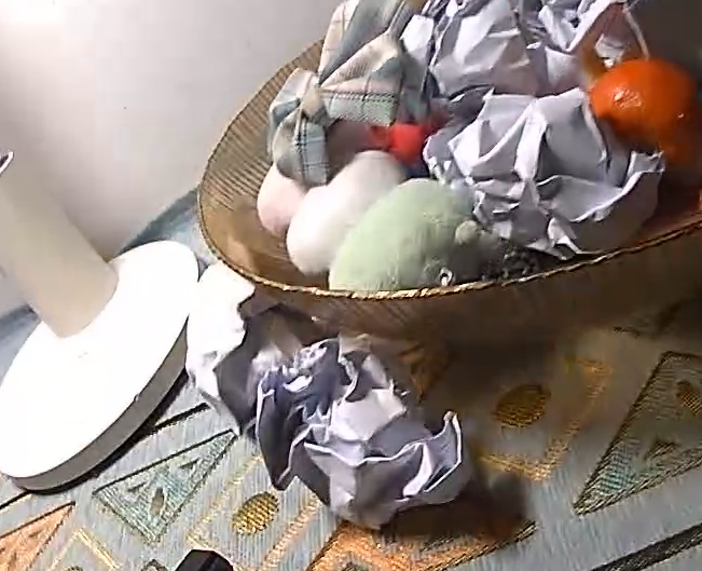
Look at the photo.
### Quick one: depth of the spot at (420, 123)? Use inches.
That's 9.1 in.

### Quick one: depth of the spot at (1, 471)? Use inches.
That's 11.8 in.

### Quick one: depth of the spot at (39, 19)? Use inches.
That's 13.0 in.

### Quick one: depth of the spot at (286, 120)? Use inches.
That's 9.4 in.

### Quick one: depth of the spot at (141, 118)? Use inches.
That's 14.7 in.

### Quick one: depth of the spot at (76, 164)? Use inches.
That's 15.2 in.

